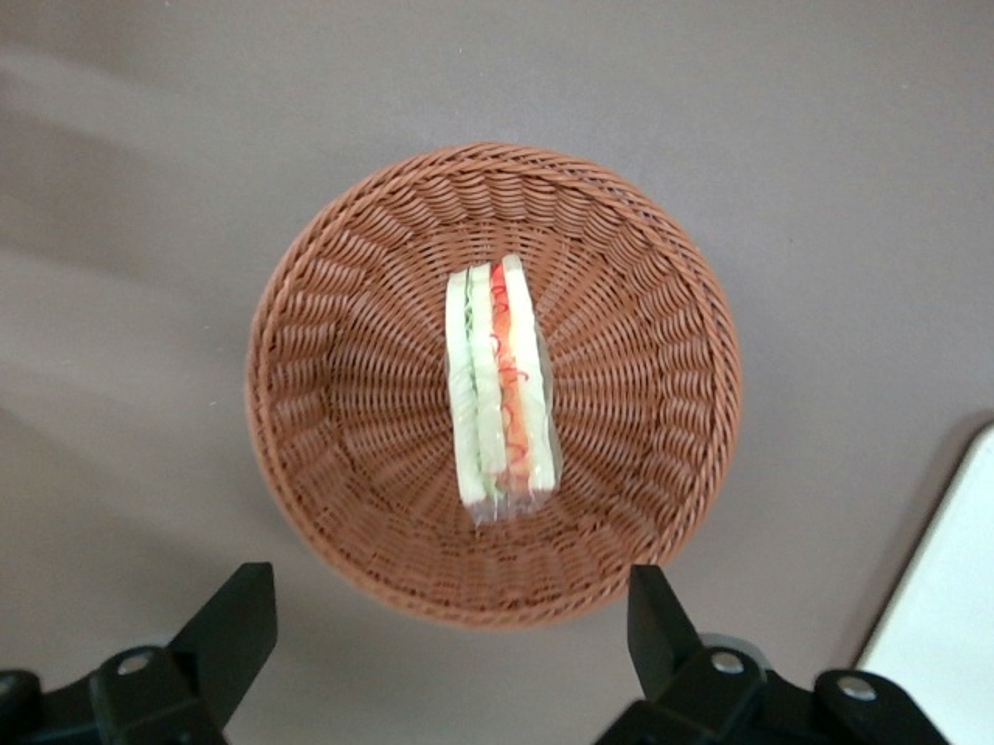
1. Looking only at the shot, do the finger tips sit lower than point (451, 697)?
no
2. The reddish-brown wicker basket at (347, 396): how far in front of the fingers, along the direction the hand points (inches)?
9.6
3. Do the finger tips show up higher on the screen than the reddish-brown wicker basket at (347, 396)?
no
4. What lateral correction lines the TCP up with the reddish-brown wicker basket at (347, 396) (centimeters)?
left by 8.9
